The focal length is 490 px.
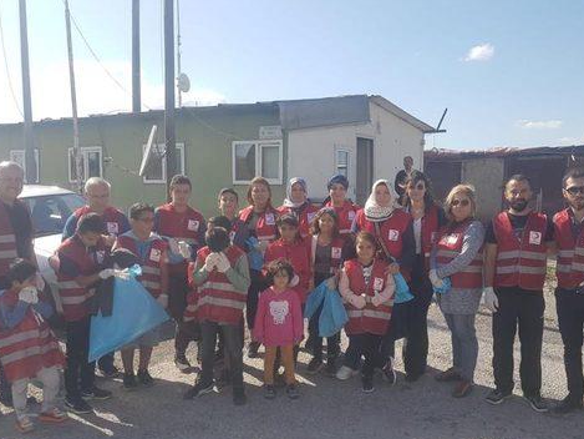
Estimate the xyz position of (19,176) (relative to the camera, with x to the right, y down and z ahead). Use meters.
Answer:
(-2.11, -0.33, 3.93)

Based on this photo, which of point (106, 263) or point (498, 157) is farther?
point (498, 157)

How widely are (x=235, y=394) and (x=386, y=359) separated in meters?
1.42

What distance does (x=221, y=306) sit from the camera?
164 inches

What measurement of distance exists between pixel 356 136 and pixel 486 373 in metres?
10.3

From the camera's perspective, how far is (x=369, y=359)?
4.37m

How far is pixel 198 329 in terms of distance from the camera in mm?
4709

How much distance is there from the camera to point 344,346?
5.46 m

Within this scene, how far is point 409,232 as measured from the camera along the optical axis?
4.32 metres

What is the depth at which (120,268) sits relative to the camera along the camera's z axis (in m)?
4.26

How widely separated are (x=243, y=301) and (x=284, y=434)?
115cm

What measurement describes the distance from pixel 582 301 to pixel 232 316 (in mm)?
2816

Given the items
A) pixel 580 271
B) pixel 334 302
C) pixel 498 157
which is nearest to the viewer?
pixel 580 271

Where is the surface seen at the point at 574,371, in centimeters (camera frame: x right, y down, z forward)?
(226, 121, 376)

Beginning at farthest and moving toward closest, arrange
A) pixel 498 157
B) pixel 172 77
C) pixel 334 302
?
pixel 498 157 > pixel 172 77 > pixel 334 302

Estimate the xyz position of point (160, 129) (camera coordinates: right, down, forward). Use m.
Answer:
(-3.62, -2.49, 13.68)

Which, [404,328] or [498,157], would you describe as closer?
[404,328]

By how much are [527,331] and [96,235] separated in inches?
139

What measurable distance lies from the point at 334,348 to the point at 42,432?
2498 mm

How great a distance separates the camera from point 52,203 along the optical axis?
6.89 metres

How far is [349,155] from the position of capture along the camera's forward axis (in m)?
13.8

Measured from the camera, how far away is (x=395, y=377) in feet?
14.8
